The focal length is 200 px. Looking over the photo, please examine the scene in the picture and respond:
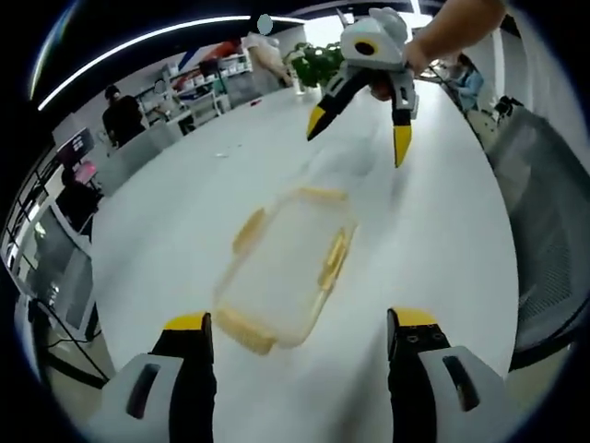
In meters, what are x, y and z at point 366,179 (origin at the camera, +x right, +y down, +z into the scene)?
(0.100, -0.064, 0.277)

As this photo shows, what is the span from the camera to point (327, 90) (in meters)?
0.222

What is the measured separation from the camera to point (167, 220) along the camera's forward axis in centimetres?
30.8

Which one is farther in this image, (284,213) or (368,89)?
(368,89)

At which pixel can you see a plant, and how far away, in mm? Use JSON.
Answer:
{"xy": [318, 61], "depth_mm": 586}

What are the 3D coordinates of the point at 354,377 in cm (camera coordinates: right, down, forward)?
(4.3, 12.2, 11.4)

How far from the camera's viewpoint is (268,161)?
36.8 cm

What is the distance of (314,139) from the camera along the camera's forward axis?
0.405 meters

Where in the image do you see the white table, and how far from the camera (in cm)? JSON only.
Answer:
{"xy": [442, 240], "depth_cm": 18.0}

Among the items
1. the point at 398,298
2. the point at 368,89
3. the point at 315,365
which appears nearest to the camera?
the point at 315,365

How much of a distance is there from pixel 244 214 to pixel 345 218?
0.454 feet

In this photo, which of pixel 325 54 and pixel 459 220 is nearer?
pixel 459 220

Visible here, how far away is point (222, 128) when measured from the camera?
669 mm

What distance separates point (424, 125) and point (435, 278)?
1.469ft

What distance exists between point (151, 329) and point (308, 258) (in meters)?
0.217

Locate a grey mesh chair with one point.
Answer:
(544,230)

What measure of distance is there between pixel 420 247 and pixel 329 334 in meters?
0.130

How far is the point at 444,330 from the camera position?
0.117 meters

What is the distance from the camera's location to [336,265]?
0.172 metres

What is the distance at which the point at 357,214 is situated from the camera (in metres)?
0.232

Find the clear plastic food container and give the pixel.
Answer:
[285, 268]
